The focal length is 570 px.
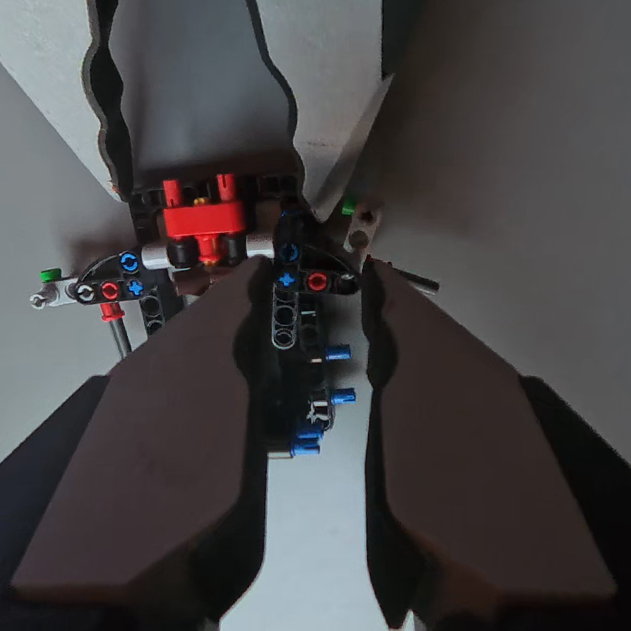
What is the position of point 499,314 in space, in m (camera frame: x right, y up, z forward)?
(0.062, 0.000, 0.190)

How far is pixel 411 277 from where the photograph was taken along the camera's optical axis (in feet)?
0.578

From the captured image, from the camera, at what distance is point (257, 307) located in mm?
117

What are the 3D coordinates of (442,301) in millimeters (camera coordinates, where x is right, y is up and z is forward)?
(43, 5, 190)

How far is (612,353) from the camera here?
19.1 centimetres

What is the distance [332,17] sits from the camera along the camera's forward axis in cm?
11.1

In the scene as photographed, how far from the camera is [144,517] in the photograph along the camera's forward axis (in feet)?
0.235

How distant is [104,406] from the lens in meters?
0.088

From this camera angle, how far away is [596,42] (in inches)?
6.48

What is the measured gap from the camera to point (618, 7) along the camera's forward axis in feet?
0.531

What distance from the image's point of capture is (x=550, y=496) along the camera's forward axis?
0.074 metres
